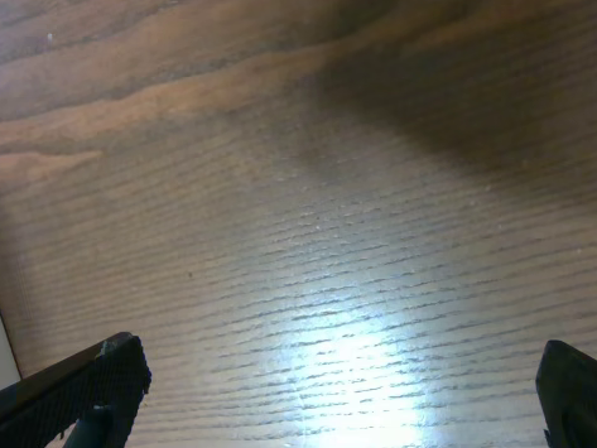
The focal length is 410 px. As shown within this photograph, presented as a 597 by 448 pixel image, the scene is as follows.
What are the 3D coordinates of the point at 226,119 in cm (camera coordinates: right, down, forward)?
(-2.9, -4.3, 17.2)

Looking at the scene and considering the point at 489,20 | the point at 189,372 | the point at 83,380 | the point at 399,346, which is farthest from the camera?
the point at 189,372

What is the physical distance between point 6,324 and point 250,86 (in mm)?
178

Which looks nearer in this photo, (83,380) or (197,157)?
(83,380)

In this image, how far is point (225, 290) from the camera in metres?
0.186

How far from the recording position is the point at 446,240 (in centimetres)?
15.5

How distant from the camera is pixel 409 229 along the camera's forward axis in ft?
0.521

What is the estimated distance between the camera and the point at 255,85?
0.166 meters

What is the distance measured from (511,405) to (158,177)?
0.177 metres

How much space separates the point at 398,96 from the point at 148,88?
10.6 centimetres

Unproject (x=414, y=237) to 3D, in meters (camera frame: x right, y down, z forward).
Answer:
(0.046, 0.005, 0.159)

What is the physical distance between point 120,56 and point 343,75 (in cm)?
9.8

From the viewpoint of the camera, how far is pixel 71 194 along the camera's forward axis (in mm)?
200

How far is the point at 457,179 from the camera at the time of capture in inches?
5.93

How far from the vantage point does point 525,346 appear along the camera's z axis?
6.03 inches

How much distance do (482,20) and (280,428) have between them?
0.189m

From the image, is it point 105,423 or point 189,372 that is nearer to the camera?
point 105,423

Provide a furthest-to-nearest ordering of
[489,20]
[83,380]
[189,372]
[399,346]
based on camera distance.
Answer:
[189,372], [399,346], [489,20], [83,380]

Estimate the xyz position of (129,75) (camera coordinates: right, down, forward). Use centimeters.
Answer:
(-7.2, -6.4, 18.1)

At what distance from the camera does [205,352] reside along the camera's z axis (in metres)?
0.194

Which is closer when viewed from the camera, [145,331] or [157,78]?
[157,78]

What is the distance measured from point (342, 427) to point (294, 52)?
0.160 metres

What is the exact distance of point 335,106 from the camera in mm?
159
